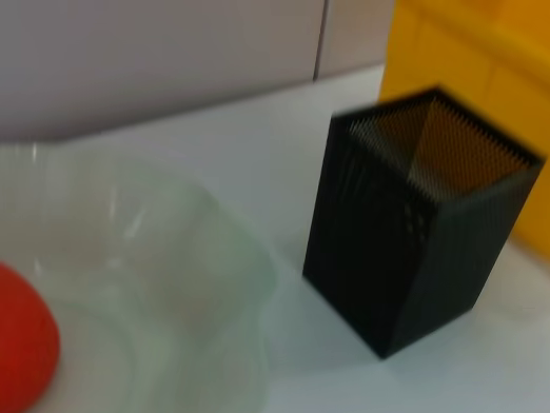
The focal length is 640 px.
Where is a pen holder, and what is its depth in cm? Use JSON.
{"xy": [416, 237], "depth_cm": 27.3}
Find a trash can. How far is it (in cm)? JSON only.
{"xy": [548, 117], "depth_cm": 35.6}
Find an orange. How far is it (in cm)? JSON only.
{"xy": [21, 341], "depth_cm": 25.0}
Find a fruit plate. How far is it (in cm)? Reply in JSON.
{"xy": [159, 349], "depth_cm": 31.2}
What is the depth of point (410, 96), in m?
0.32
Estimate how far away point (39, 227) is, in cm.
32.6
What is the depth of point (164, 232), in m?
0.33
